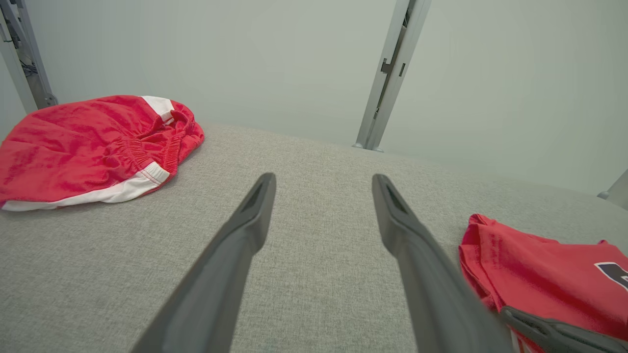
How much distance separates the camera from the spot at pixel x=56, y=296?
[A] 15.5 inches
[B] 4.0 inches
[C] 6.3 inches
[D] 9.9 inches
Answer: [C] 6.3 inches
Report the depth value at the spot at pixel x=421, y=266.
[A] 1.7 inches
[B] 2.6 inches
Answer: [B] 2.6 inches
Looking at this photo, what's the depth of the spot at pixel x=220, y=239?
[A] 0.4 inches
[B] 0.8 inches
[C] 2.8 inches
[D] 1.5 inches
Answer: [C] 2.8 inches
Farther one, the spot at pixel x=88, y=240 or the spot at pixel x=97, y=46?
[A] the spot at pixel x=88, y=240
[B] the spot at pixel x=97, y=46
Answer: [B] the spot at pixel x=97, y=46
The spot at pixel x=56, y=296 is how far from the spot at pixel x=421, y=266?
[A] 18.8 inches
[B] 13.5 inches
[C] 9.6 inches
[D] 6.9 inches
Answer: [C] 9.6 inches
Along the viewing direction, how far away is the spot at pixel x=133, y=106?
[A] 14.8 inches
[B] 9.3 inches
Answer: [A] 14.8 inches
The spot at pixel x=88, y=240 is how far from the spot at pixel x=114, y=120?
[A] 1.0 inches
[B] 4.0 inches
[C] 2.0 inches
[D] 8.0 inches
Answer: [D] 8.0 inches
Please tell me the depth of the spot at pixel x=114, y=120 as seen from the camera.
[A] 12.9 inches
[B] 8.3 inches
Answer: [A] 12.9 inches
